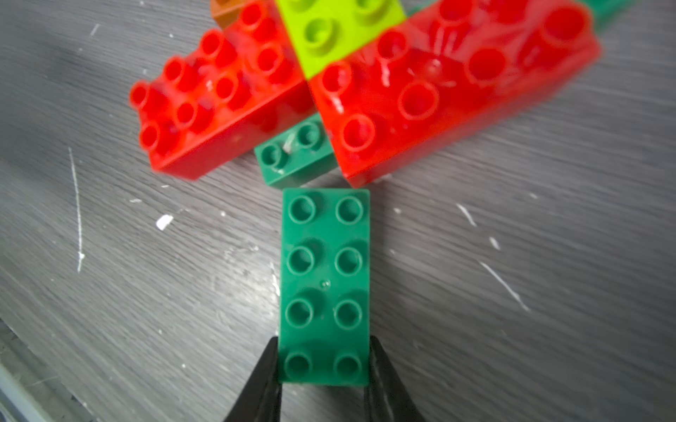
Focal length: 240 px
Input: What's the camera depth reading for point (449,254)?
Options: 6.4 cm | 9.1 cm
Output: 9.1 cm
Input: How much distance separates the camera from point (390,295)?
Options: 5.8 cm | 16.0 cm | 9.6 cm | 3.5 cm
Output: 9.6 cm
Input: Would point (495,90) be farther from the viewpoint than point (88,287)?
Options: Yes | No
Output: No
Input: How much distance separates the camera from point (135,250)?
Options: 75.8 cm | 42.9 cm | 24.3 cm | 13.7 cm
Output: 13.7 cm
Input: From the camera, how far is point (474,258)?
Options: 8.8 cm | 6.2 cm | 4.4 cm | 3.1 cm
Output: 8.8 cm
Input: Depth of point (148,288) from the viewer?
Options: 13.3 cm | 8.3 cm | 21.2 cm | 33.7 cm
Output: 13.3 cm
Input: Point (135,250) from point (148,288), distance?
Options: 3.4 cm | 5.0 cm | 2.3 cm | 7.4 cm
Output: 2.3 cm
